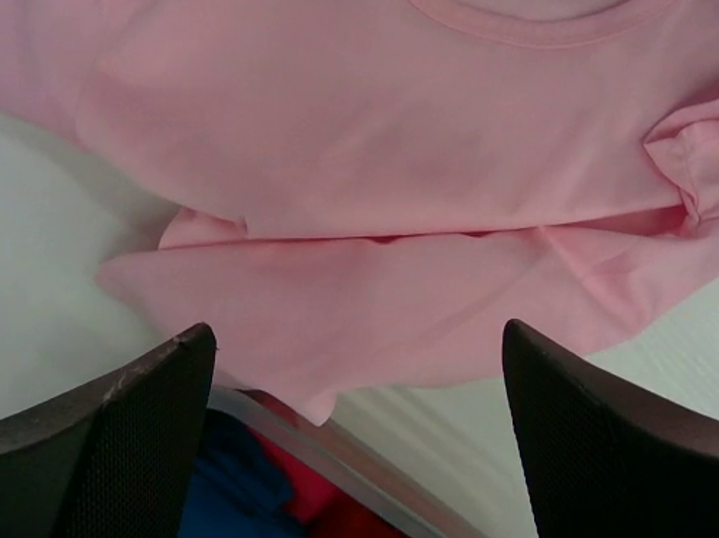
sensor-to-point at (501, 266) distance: 0.33 m
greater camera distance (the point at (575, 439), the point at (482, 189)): The point at (482, 189)
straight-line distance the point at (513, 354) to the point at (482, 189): 0.20 m
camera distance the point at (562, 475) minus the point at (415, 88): -0.20 m
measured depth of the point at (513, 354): 0.14 m
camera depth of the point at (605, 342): 0.35 m
